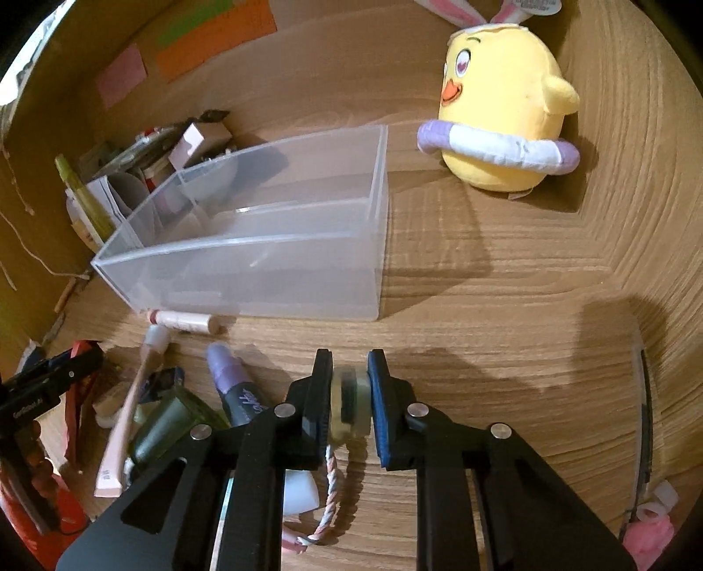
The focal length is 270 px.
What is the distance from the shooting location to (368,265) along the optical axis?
0.130 meters

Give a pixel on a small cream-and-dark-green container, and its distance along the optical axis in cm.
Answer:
(349, 408), 9.6 cm

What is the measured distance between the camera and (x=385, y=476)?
0.107 metres

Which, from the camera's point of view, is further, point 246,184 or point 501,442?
point 246,184

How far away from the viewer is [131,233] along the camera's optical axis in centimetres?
21.0

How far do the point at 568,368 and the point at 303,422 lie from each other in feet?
0.490

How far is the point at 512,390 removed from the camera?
11.9 cm

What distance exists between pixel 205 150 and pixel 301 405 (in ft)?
1.240

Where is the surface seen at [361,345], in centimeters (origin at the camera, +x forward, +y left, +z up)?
(15.9, -0.9, -3.2)

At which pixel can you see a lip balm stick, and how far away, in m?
[185,321], 0.185 m

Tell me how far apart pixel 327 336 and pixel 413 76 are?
32.2cm

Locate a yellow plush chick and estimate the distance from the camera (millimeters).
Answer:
[500, 127], 153 millimeters

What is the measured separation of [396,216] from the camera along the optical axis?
0.236m

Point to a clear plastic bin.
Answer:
(263, 272)

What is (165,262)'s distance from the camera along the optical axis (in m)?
0.151

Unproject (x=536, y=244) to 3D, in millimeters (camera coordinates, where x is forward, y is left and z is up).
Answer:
(181, -155, 39)

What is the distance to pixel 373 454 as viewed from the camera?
0.116 metres

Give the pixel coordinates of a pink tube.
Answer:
(128, 422)

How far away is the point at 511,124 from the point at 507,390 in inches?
7.32

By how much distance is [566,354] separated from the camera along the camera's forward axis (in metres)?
0.121

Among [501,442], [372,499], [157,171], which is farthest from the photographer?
[157,171]

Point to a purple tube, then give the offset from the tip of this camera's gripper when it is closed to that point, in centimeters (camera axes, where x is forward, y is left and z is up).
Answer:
[232,385], offset (0.3, 6.3, -1.4)

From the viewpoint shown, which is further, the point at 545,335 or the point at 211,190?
the point at 211,190
